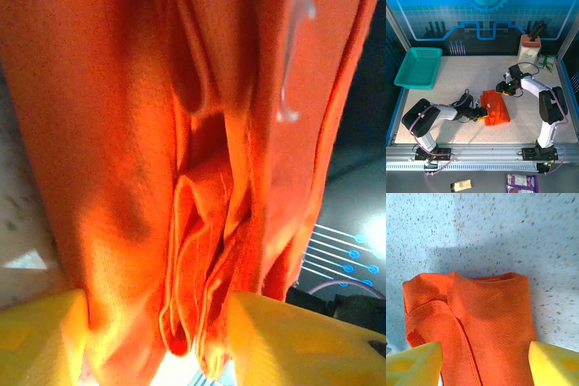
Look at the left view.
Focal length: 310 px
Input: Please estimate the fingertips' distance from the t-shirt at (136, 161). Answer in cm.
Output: 4.4
